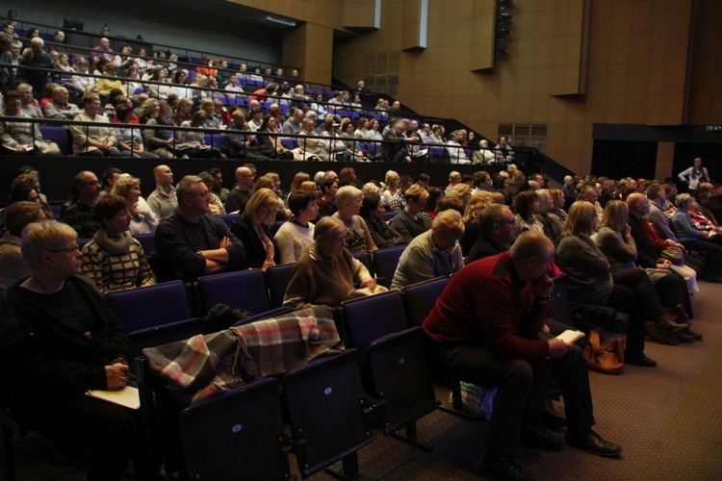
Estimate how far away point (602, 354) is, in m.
3.975
